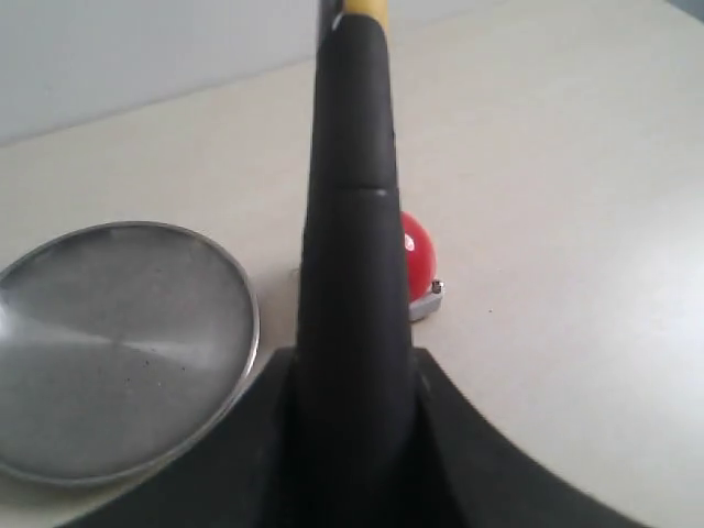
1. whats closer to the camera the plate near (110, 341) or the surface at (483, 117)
The plate near (110, 341)
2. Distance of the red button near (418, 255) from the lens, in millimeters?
380 mm
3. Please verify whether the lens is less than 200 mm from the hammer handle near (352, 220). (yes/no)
Yes
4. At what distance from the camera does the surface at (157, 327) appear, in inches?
16.0 in
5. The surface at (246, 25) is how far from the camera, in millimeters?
572 mm
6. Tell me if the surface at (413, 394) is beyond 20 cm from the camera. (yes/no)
No
